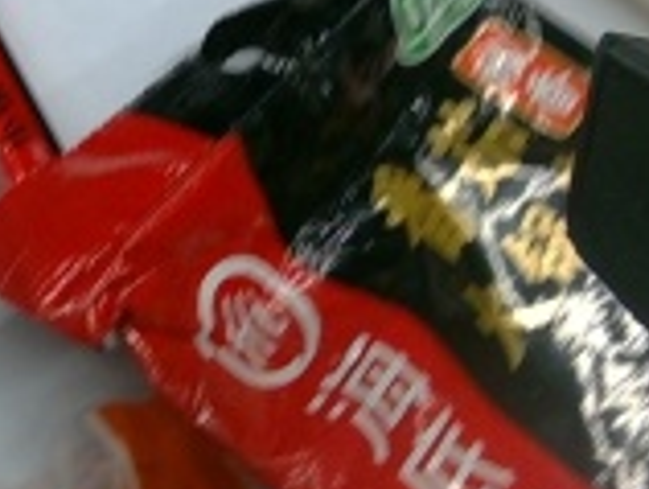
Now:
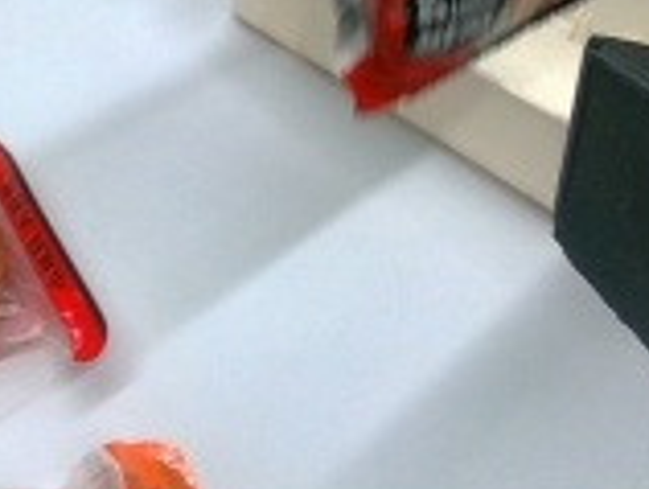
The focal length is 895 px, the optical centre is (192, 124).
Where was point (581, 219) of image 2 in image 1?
on the gripper
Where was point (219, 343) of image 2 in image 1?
hidden
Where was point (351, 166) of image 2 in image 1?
out of view
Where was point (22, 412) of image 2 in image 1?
out of view
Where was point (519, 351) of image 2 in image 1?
out of view
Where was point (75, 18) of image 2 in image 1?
out of view
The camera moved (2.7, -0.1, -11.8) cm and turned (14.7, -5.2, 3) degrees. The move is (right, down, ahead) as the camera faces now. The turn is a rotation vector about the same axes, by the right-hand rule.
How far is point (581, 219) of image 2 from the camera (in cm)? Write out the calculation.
Match in image 1: it moves with the camera, so can't triangulate
Estimated depth ≈ 10.0 cm
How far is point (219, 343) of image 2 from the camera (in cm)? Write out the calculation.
Match in image 1: hidden, so can't triangulate
Estimated depth ≈ 30.6 cm
